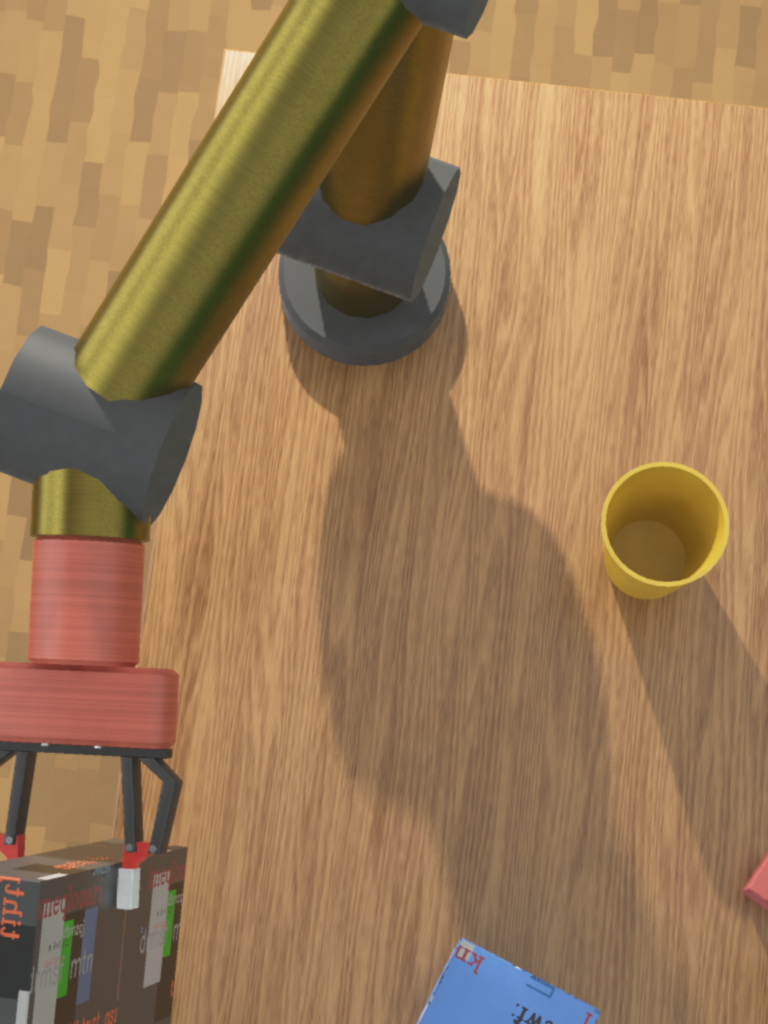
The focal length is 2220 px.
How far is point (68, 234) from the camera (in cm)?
251.9
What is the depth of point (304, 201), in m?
1.310
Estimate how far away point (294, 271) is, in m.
1.615
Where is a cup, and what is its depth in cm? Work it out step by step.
Position in the image: (662, 529)
Edges: (604, 555), (721, 496)
Apparent span = √((721 - 604)² + (555 - 496)²) = 131 px
Actual span ≈ 8.9 cm
Depth = focal length · actual span / apparent span = 2220 · 8.9 / 131 = 150.8 cm
